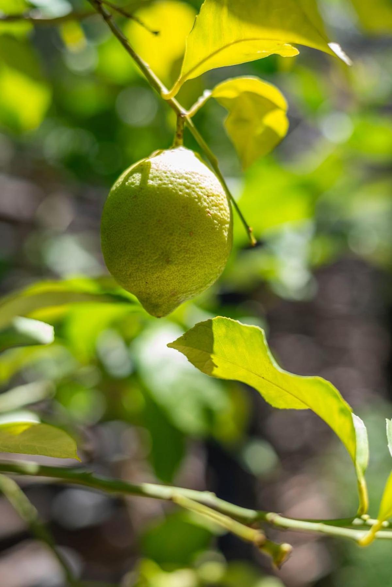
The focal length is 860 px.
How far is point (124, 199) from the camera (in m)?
0.36
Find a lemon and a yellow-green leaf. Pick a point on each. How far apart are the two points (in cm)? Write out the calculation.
Lemon: pixel (167, 229), depth ≈ 35.9 cm
Yellow-green leaf: pixel (270, 380), depth ≈ 37.9 cm
Difference in the image plane ≈ 7.9 cm
Depth difference = 37.9 - 35.9 = 2.0 cm
Total distance = √(difference in the image plane² + depth difference²) = √(7.9² + 2.0²) = 8.1 cm
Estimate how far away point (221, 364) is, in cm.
37.3
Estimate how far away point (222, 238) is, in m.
0.37
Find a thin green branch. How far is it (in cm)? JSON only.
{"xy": [238, 529], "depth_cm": 46.6}
